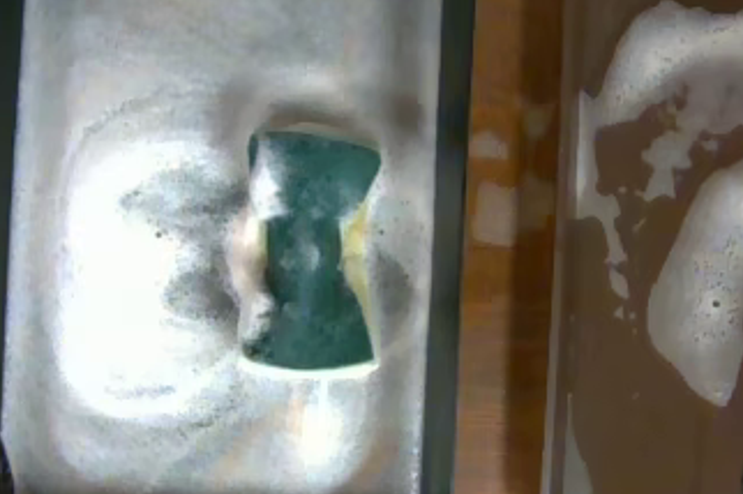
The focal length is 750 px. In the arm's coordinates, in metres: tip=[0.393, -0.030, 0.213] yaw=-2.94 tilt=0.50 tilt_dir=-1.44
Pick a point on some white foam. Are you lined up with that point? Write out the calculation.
White foam: at (741, 245)
Going straight down, the gripper lands at: (357, 298)
Gap right in the picture ≈ 0.166 m
Gap up in the picture ≈ 0.021 m
Picture right, in the arm's axes = (cos(yaw), sin(yaw)) = (cos(-2.94), sin(-2.94)) = (-0.980, -0.200)
Picture up, in the arm's axes = (-sin(yaw), cos(yaw)) = (0.200, -0.980)
Move = gap right × picture right + gap up × picture up = 0.166 × (-0.980, -0.200) + 0.021 × (0.200, -0.980) = (-0.158, -0.054) m
Goal = tip + move = (0.393, -0.030) + (-0.158, -0.054) = (0.235, -0.084) m
Length of the move = √((-0.158)² + (-0.054)²) = 0.167 m
Lined up (within 0.02 m)? 0.167 ≥ 0.02, so no
